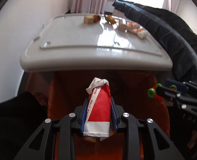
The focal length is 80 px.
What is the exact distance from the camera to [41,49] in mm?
187

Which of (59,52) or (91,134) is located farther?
(59,52)

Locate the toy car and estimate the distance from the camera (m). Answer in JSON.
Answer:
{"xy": [153, 91], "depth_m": 0.123}

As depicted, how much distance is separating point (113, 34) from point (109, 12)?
80.43 inches

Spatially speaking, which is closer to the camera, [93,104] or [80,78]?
[93,104]

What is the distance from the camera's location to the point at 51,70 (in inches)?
6.96

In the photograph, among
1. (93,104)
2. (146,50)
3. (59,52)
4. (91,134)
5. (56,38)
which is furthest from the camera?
(146,50)

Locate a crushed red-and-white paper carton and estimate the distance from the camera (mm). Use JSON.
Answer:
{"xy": [99, 109], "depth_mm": 88}

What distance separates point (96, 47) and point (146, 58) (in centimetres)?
16.7

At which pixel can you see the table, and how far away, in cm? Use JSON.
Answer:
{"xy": [72, 41], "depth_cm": 22.1}

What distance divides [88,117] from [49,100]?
139mm

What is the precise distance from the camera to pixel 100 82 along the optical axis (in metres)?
0.111

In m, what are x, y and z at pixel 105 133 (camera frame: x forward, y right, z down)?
(0.070, 0.007, 0.055)

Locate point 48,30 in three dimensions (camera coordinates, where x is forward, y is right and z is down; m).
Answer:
(0.252, -0.217, -0.217)

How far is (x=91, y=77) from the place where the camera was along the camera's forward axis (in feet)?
0.839

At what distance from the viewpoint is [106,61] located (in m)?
0.193

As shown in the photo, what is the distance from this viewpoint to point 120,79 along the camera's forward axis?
0.276 metres

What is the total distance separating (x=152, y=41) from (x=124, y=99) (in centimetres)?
36.3

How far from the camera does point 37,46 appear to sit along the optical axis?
192mm

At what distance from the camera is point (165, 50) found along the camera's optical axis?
316 millimetres
